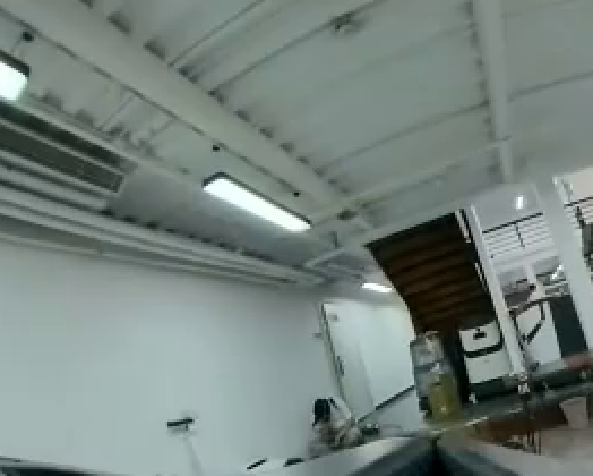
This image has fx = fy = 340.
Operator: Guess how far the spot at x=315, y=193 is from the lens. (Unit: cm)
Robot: 311.8 cm.
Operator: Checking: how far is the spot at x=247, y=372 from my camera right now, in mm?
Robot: 3687 mm.
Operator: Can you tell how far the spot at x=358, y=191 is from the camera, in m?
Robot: 3.399 m.
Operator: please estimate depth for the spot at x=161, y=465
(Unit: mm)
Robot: 2581 mm.
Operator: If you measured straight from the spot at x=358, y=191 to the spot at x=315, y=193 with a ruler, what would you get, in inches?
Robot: 20.6 in.
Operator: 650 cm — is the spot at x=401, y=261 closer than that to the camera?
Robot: Yep.
